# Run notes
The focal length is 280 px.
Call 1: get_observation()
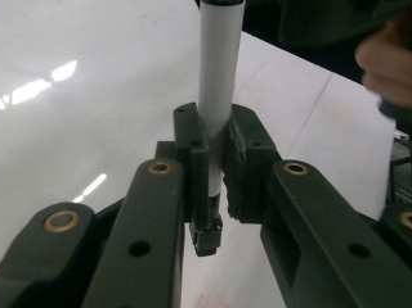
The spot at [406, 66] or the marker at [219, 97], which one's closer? The marker at [219, 97].
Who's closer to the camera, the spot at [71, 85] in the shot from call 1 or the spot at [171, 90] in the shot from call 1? The spot at [71, 85] in the shot from call 1.
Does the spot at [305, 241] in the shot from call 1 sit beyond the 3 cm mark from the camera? Yes.
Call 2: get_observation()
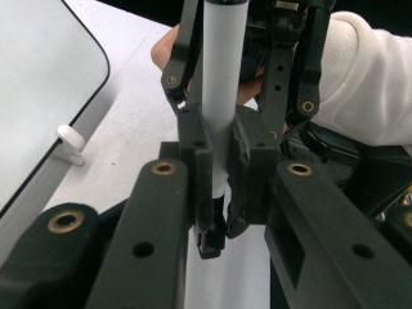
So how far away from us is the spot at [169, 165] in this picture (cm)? 8.0 cm.
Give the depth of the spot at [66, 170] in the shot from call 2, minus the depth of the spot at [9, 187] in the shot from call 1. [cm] 8.1 cm.
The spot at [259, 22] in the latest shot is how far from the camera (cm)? 14.6 cm.
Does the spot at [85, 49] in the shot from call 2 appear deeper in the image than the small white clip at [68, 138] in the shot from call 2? Yes.
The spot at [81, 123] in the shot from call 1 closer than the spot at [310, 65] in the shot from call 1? Yes.
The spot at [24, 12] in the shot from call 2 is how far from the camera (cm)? 21.8 cm.
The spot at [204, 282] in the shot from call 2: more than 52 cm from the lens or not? No.
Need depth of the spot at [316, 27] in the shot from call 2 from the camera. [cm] 14.3 cm.
